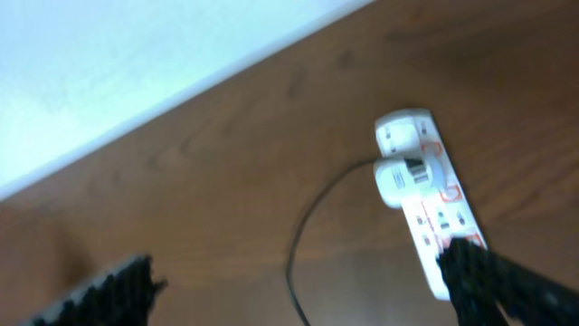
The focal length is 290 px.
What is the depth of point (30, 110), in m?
0.539
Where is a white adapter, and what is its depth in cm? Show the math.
Location: (417, 179)
Endpoints: (405, 212), (461, 188)
Size in the image = sqrt((461 - 405)**2 + (212 - 188)**2) = 61 px
Physical size ~ 6.5 cm
Distance = focal length * physical size / size in the image = 290 * 6.5 / 61 = 30.9 cm
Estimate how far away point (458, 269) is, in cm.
8.6
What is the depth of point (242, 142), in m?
0.492
